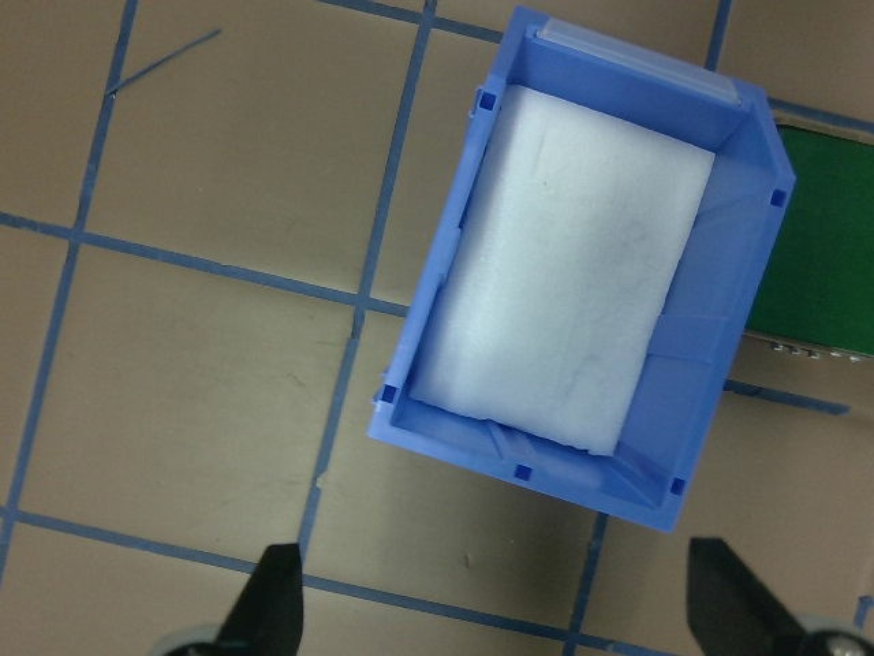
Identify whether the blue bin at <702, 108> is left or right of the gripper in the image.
Right
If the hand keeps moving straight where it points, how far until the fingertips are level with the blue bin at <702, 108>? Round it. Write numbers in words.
Thirty-three centimetres
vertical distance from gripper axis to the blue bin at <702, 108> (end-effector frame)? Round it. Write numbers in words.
Up: nineteen centimetres
